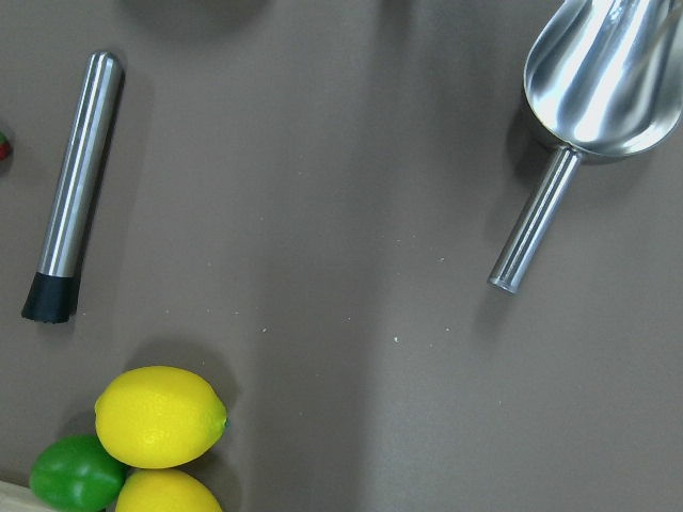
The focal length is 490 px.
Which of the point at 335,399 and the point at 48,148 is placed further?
the point at 48,148

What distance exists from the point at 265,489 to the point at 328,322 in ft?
0.434

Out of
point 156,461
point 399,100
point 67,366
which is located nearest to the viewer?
point 156,461

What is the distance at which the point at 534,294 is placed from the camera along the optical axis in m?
0.339

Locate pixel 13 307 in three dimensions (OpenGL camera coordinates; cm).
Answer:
(-26.3, -4.3, -39.3)

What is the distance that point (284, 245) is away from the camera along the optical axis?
1.191ft

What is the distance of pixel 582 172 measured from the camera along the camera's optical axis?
0.335 metres

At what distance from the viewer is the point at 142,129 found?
0.379 m

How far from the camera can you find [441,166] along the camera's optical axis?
0.348 metres

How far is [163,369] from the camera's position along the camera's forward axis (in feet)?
1.129

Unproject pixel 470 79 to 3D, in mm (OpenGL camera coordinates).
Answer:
(89, 123, -346)

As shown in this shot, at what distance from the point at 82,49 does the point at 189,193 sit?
14.5 centimetres

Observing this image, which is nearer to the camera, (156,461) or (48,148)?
(156,461)

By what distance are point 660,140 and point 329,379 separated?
261 mm

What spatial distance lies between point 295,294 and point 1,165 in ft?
0.859

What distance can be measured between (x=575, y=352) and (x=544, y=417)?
0.049 metres

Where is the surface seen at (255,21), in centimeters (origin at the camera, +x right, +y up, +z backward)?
(-6.5, 17.3, -36.8)

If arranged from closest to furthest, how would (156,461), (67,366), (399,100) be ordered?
1. (156,461)
2. (399,100)
3. (67,366)

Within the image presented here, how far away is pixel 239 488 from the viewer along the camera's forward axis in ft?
1.204

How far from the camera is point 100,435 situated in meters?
0.324

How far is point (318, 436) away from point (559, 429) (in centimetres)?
16.8

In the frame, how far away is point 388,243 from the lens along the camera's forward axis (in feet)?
1.157

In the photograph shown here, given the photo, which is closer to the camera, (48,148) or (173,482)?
(173,482)
